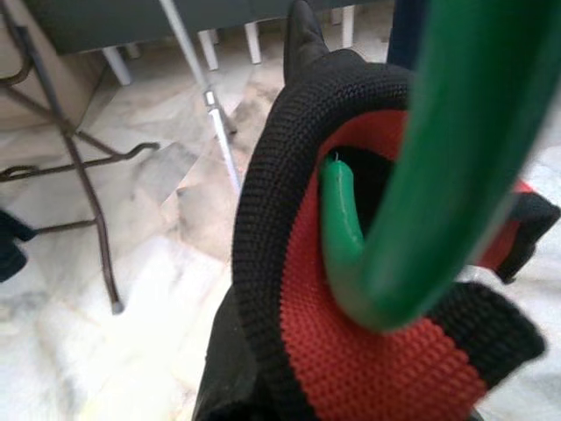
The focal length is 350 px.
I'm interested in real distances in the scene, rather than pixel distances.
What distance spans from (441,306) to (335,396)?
0.025m

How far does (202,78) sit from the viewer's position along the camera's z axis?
0.805m

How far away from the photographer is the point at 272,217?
63 mm

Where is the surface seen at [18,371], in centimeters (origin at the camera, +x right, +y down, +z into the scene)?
(-60.8, 35.9, 81.7)

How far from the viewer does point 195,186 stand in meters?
1.090

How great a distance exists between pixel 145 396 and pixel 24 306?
1.464 feet

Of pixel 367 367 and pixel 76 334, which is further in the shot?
pixel 76 334

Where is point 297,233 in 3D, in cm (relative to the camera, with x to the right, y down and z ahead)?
(0.3, 0.3, 6.6)

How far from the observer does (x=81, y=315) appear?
0.879 m

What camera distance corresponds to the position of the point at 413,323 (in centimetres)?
6.6

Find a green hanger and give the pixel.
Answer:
[412,175]

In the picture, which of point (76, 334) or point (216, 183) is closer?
point (76, 334)

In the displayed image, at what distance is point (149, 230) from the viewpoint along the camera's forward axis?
39.75 inches

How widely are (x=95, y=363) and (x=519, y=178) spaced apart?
938 mm

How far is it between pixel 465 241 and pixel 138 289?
0.945 meters

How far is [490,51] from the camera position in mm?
55

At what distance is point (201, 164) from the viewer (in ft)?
3.755

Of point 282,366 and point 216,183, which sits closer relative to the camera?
point 282,366
